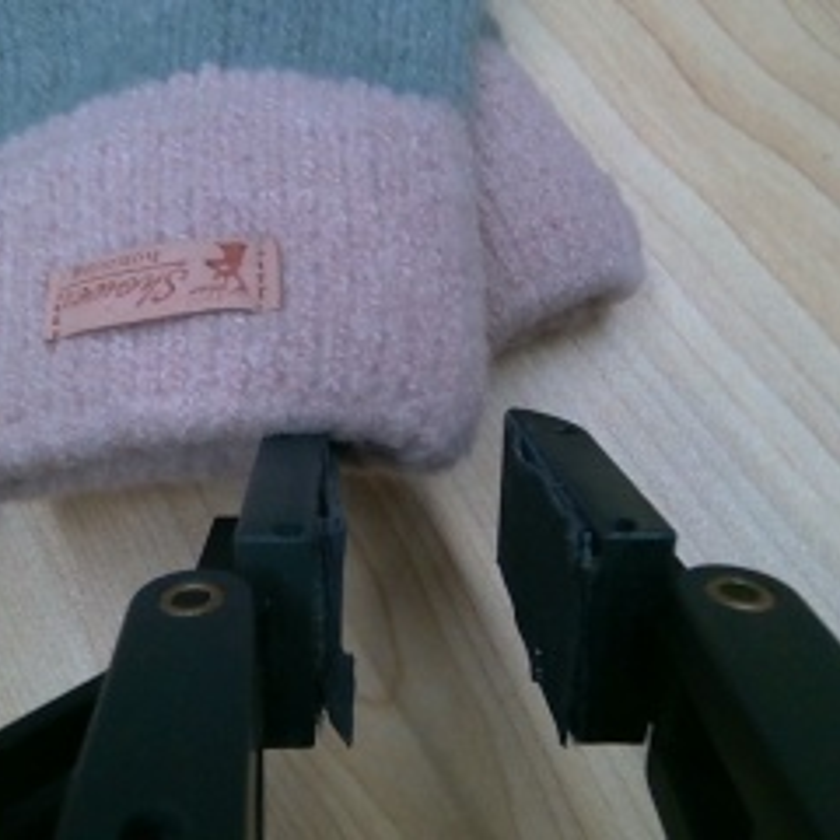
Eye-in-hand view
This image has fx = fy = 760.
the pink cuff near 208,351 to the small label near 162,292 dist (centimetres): 1.1
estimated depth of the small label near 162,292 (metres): 0.107
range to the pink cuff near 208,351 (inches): 4.1
